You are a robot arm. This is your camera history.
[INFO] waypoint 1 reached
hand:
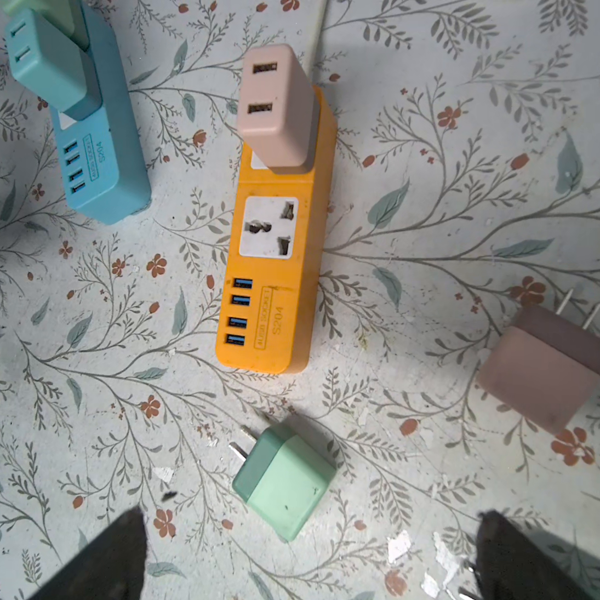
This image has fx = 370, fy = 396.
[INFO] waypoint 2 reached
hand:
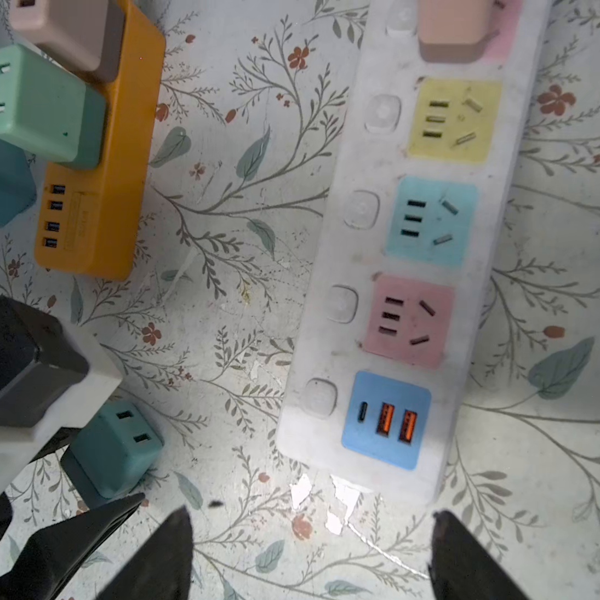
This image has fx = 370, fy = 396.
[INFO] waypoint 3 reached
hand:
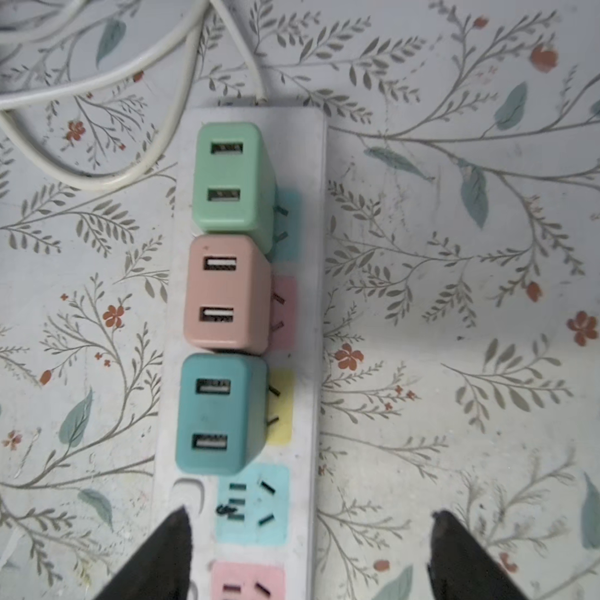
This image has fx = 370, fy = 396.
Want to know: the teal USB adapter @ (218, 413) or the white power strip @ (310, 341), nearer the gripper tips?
The answer is the teal USB adapter.
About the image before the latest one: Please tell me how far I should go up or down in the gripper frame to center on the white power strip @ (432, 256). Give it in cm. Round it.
I'd say 4 cm up.
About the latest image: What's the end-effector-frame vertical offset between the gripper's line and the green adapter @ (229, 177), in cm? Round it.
Around 7 cm up, I think.
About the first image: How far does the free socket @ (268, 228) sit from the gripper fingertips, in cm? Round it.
That's about 16 cm.
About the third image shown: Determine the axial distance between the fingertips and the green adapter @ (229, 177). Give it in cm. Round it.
Roughly 9 cm.
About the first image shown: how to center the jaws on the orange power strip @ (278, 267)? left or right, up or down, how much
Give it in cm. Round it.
About 2 cm left and 2 cm up.
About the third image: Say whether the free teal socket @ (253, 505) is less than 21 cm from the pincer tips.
Yes.
